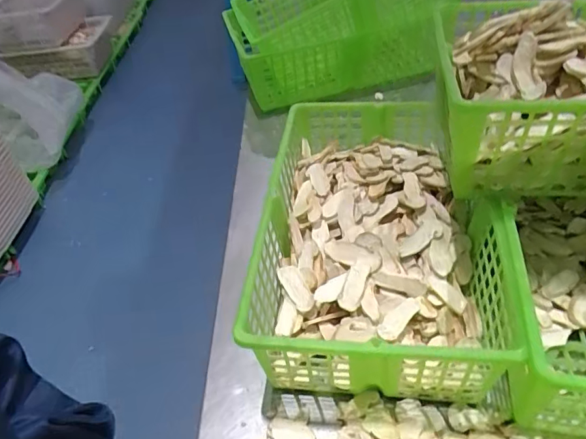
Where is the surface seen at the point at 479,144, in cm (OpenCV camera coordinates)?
(15.2, -6.1, 38.8)

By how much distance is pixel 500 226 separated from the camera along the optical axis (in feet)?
1.355

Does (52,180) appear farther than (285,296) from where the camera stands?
Yes

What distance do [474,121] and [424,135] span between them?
20.6 centimetres

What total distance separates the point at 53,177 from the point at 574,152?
205.5 cm

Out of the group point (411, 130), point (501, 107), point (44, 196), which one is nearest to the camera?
point (501, 107)

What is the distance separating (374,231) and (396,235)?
0.073 ft

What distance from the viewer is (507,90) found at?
0.398 metres

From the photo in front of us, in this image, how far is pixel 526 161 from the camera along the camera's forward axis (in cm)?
39.7

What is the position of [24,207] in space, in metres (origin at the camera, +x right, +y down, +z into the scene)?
(-0.992, -0.043, 1.764)

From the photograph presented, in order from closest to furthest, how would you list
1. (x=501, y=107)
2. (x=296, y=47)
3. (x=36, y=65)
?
1. (x=501, y=107)
2. (x=296, y=47)
3. (x=36, y=65)

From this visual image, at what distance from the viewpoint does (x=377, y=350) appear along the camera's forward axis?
33.7 cm

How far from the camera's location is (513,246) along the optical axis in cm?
38.9

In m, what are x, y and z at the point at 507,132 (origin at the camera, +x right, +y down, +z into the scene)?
(0.178, -0.072, 0.396)

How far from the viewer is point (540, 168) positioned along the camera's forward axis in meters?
0.397

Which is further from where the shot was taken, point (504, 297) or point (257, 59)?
point (257, 59)

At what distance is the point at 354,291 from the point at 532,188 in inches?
7.17

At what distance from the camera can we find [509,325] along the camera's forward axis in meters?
0.359

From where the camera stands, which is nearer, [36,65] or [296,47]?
[296,47]

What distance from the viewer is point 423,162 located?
1.761 ft

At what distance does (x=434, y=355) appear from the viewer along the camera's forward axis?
329 mm

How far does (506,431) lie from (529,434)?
0.059ft

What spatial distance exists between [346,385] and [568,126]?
273mm
